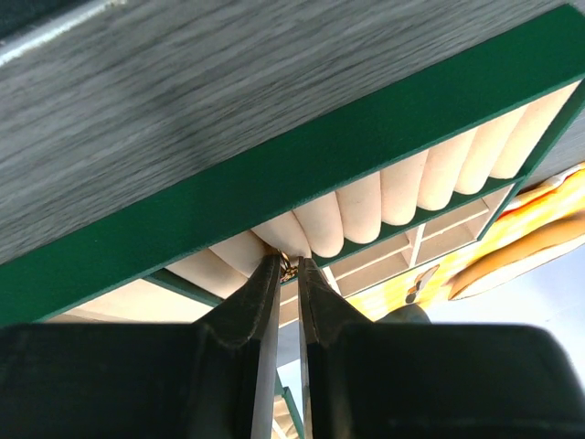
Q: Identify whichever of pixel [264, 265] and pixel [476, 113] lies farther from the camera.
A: Pixel [264, 265]
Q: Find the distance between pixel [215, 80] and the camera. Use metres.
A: 0.084 m
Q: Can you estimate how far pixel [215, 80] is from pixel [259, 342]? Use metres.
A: 0.060 m
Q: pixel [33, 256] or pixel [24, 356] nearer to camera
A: Pixel [24, 356]
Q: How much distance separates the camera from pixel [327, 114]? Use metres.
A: 0.108 m
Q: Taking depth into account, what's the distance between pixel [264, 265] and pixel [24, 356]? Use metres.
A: 0.094 m
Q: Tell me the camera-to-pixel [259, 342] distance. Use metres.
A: 0.069 m
